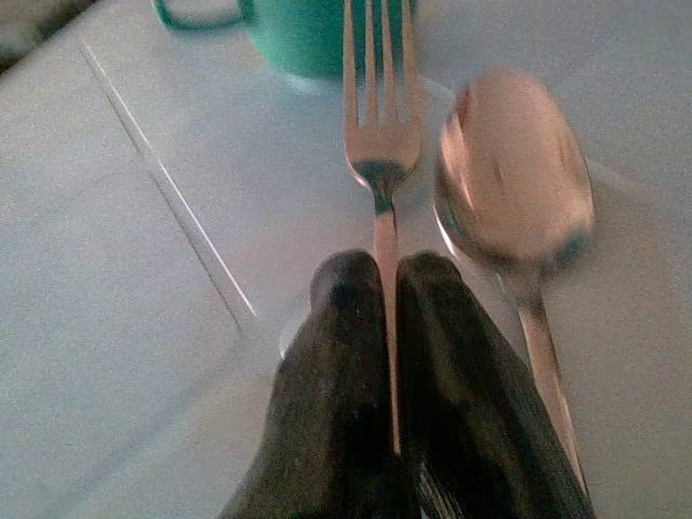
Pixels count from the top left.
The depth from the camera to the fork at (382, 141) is 137 mm.
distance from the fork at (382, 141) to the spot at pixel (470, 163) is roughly 31 mm
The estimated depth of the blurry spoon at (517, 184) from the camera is 114 mm.
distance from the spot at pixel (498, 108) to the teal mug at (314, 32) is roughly 79 mm
